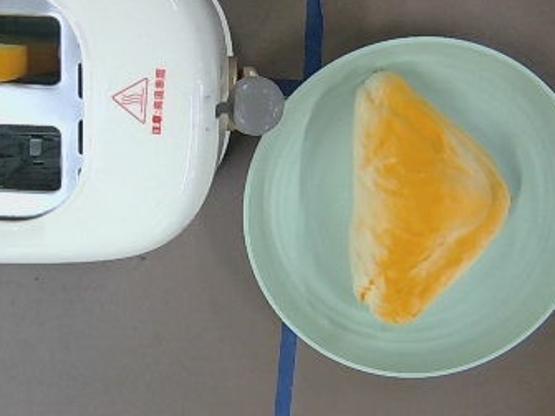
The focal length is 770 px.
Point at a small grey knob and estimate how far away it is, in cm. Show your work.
Pixel: (257, 101)
Opposite edges: (232, 128), (275, 84)
Size in the image = sqrt((275 - 232)**2 + (128 - 84)**2) = 62 px
True size ~ 2.5 cm
Depth = focal length * true size / size in the image = 770 * 2.5 / 62 = 31.0 cm
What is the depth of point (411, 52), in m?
0.424
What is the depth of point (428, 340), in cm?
46.1
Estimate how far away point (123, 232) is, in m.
0.303
